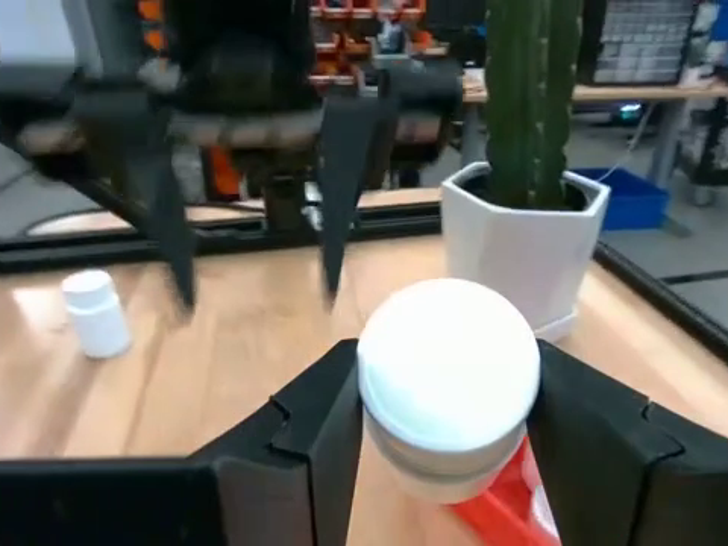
For this image, determine the depth of the spot at (669, 246).
248.2 cm
How far off is the round cap at (446, 364) from whoever took this picture?
9.0 cm
From this vantage point, how far off is the spot at (686, 188)?
317.7 cm
So how far away from us is the spot at (135, 375) in this picture?
42.8 cm
How far does the spot at (545, 520) lie from the point of view of this shot?
23.6 cm
What is the depth value of the spot at (493, 176)?
39.8 cm
Tell me the distance from the viewpoint to the spot at (395, 373).
9.0 cm
